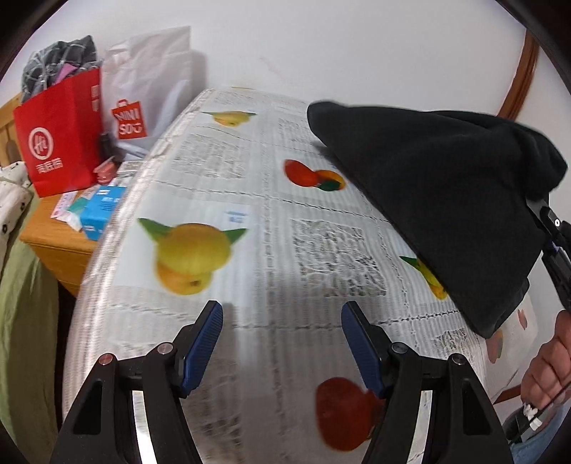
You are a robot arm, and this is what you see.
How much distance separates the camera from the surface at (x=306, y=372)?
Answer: 11.6 centimeters
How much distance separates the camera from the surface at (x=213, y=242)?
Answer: 15.4 centimeters
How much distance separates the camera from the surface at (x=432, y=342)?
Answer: 15.0 centimeters
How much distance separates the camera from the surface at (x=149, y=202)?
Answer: 15.7 centimeters
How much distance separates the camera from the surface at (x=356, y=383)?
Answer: 11.7 centimeters
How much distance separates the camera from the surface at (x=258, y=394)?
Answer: 10.0 centimeters
